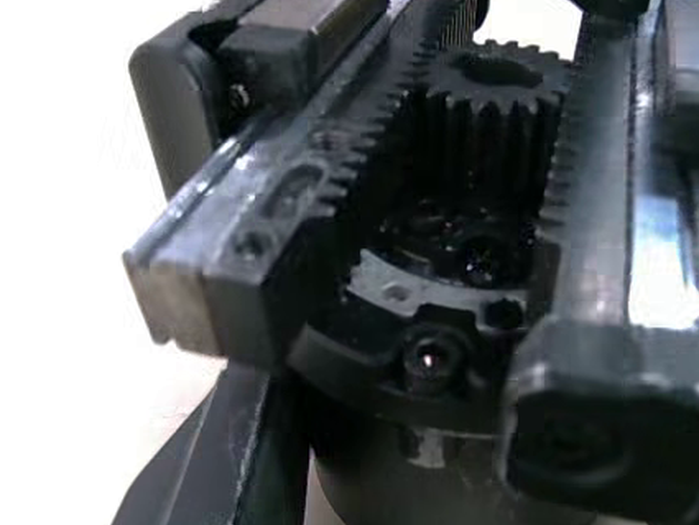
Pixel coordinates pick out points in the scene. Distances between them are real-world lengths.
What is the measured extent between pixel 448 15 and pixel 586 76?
0.020 m

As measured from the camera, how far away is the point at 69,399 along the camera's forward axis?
11.2cm

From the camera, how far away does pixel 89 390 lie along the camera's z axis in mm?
114

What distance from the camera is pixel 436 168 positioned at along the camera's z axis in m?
0.069

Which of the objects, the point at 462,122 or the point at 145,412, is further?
the point at 145,412

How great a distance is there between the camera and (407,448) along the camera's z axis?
6.4 centimetres

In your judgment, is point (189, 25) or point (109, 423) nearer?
point (189, 25)

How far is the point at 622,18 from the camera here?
6.7 cm

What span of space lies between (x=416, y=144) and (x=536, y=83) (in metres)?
0.015

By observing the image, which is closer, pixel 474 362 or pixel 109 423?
pixel 474 362

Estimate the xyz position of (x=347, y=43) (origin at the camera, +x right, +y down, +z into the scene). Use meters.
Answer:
(0.000, -0.021, 0.064)

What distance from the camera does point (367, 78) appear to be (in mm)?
63

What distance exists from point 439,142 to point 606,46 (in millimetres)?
18

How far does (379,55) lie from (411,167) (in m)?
0.012

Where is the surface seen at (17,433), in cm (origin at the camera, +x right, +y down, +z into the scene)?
(-5.2, 2.7, 10.7)

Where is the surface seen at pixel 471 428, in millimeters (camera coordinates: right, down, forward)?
(10, 14, 54)

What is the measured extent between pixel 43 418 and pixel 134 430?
0.015 metres

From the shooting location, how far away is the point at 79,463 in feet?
0.334

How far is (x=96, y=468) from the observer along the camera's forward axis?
3.97 inches

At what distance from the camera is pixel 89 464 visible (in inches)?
4.00
